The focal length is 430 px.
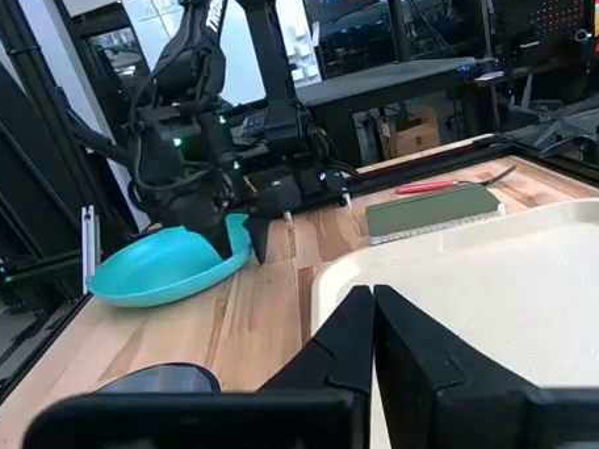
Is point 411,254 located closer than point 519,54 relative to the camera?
Yes

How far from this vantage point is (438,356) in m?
0.066

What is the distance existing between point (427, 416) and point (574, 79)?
3.125 m

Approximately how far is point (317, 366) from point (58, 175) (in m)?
3.247

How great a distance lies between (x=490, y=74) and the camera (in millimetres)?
2186

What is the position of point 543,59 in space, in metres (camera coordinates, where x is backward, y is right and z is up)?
(-2.119, 1.285, 0.870)

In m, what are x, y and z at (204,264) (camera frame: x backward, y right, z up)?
(-0.623, -0.135, -0.057)

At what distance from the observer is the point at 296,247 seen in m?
0.616

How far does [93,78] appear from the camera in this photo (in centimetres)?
338.6

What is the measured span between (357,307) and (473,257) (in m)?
0.394

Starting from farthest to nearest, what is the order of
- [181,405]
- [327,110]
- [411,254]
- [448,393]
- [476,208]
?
1. [327,110]
2. [476,208]
3. [411,254]
4. [448,393]
5. [181,405]

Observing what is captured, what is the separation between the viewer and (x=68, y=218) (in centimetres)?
284.1

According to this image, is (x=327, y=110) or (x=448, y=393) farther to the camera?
(x=327, y=110)

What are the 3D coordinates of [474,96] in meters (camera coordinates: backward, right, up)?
(-2.948, 1.265, 0.923)

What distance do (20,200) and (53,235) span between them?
0.268 meters

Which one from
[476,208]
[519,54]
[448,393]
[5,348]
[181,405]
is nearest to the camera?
[181,405]

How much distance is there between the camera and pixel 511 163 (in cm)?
68.3

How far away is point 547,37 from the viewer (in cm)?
205.6

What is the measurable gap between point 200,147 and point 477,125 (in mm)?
2921

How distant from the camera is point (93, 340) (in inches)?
20.58

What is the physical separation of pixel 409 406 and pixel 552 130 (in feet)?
11.846

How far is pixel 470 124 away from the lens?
2.918 m

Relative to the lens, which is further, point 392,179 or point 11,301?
point 11,301
